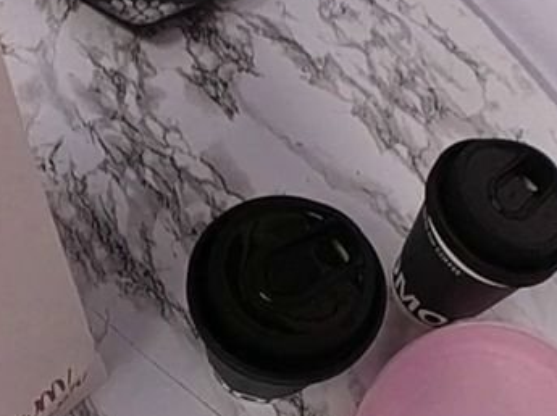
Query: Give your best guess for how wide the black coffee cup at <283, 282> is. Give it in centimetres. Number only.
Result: 8.2
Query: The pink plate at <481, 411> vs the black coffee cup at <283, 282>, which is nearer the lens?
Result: black coffee cup
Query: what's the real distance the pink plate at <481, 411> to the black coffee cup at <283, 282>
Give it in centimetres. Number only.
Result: 19.2
